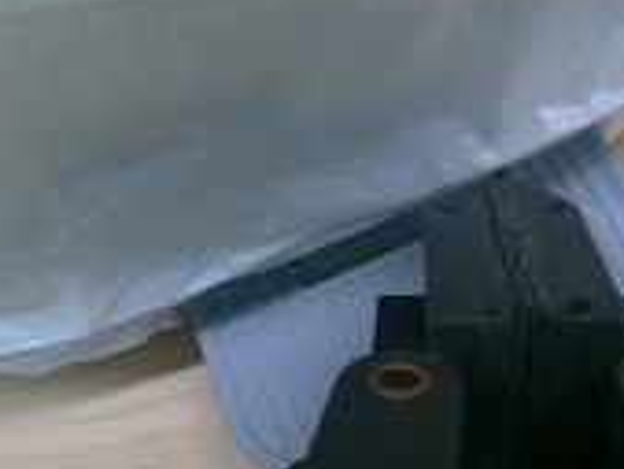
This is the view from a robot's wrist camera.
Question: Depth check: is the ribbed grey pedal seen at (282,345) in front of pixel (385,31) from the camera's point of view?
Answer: No

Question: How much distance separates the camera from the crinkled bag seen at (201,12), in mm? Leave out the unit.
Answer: 73

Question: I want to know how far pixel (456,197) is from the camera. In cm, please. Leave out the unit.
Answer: 9.7

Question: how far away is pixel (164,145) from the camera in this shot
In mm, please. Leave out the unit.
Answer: 91

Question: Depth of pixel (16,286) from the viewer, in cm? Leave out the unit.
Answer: 10.2

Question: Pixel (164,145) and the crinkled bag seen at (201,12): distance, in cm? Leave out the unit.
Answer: 2.2

